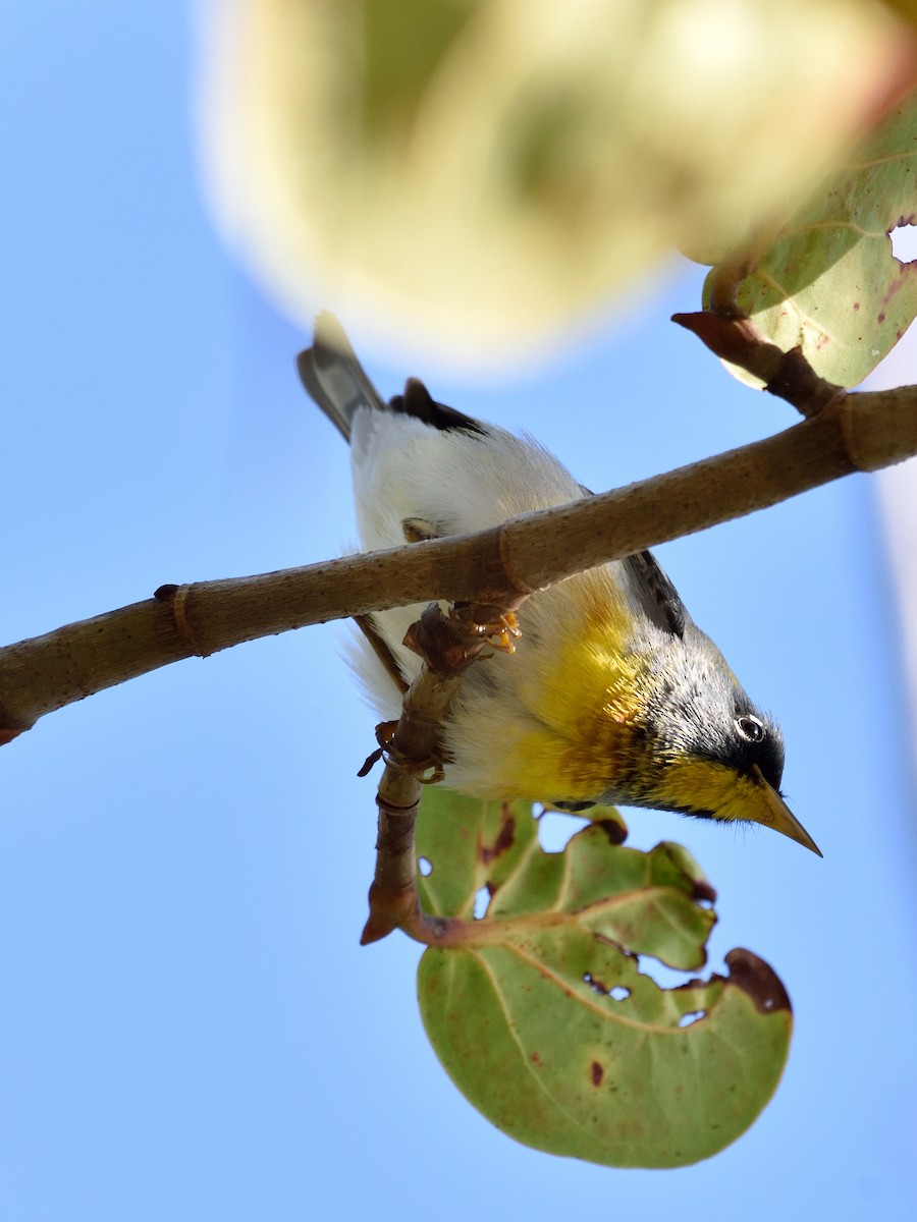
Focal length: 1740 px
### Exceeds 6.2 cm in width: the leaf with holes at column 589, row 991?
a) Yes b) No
b

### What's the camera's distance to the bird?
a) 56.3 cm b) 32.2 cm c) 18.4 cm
c

